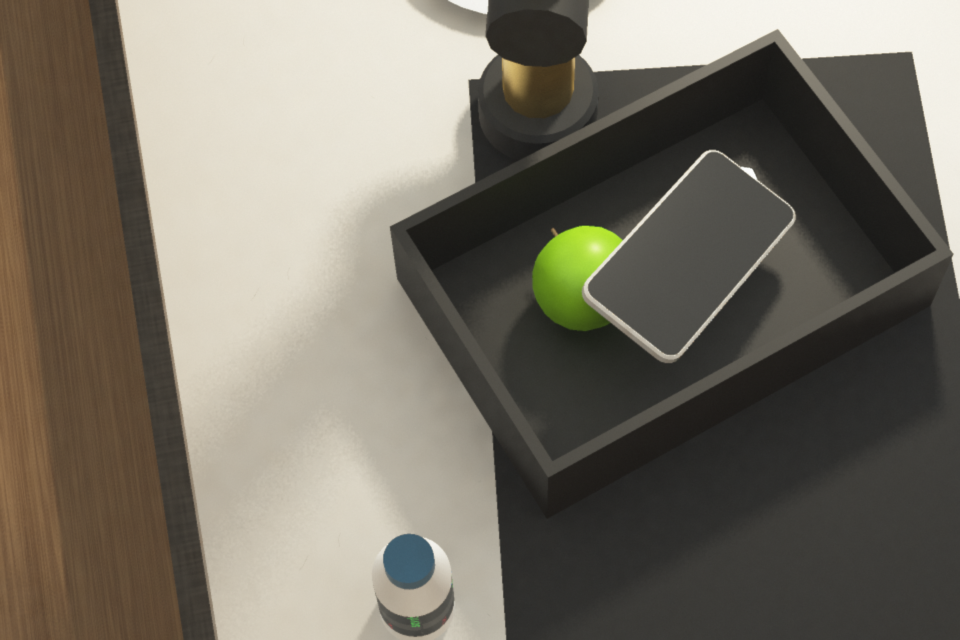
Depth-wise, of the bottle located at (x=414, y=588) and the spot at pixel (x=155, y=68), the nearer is the bottle located at (x=414, y=588).
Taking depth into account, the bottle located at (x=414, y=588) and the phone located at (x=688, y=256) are twenty-nine centimetres apart.
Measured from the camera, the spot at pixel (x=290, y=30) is one hundred thirty-five centimetres away.
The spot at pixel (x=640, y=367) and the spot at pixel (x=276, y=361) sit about twenty-four centimetres from each other.
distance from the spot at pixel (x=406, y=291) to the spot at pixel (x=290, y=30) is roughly twenty-three centimetres
